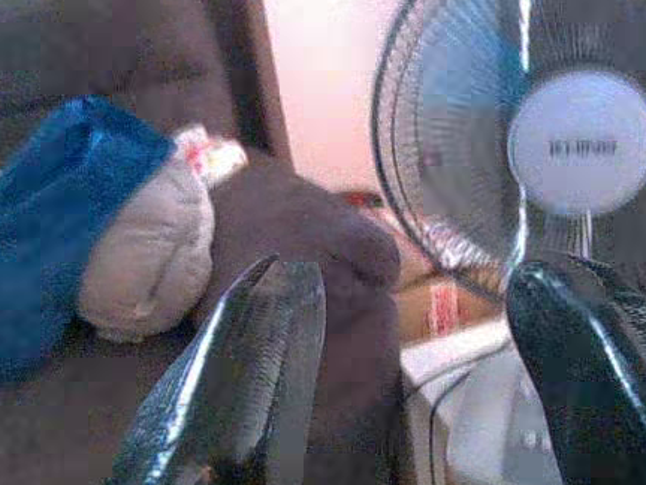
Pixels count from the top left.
### What's the depth of the point at (450,460) in this frame?
(A) 53.7 in (B) 37.8 in (C) 26.5 in
C

### Which is the far one, the point at (248,373) or the point at (440,81)?
(A) the point at (440,81) (B) the point at (248,373)
A

### Tell me the distance from the viewpoint to the point at (358,256).
(A) 63.8 in (B) 131.4 in (C) 31.0 in
C

### Work out whether the point at (226,177) or the point at (262,220) is the more distant one.
(A) the point at (262,220) (B) the point at (226,177)
B

### Taking 70 in as the threshold, is the point at (74,219) beyond it from the camera?
(A) Yes (B) No
B

### How far are the point at (248,373) and the point at (440,81) from each other?
(A) 6.1 in (B) 32.3 in (C) 18.5 in (D) 10.6 in
C

### Straight-line distance, the point at (358,256) to the point at (262,220)?
(A) 12.7 in (B) 6.5 in (C) 24.9 in
B

